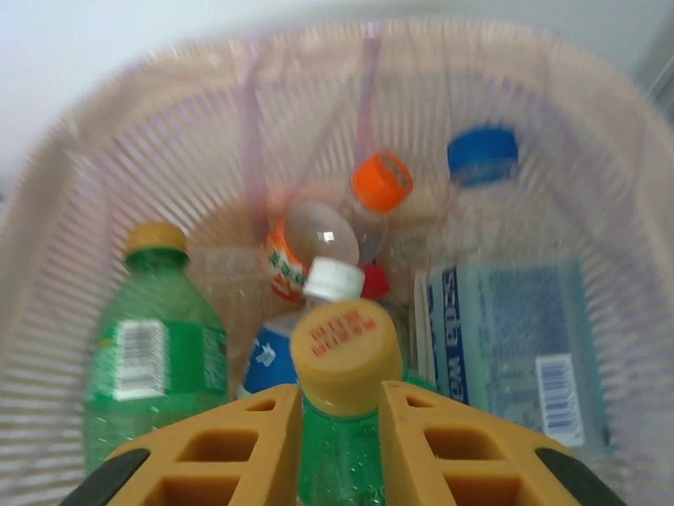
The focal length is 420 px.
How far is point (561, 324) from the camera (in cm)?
16.0
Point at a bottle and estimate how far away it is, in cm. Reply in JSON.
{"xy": [158, 373], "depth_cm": 16.5}
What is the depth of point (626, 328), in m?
0.141
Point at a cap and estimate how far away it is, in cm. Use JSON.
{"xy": [382, 183], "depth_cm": 22.0}
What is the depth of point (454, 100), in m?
0.195
